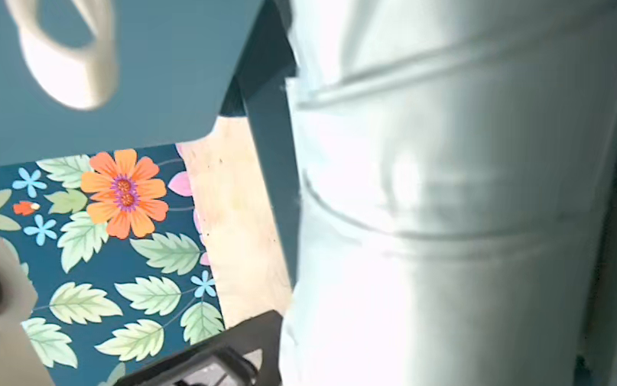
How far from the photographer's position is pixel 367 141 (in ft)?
0.183

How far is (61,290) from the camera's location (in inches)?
25.93

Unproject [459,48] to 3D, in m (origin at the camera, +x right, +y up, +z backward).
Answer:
(0.015, 0.013, -0.050)

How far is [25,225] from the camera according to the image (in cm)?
66.1

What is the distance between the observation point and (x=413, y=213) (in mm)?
54

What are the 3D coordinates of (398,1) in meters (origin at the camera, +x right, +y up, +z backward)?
(0.009, 0.017, -0.052)

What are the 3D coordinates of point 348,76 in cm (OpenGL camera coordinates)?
(0.5, 1.1, -5.7)

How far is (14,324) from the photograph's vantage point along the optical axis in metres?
0.203

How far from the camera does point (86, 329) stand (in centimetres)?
65.9

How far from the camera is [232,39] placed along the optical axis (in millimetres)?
117

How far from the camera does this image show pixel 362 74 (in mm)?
55

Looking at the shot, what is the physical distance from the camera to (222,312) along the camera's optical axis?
0.643m
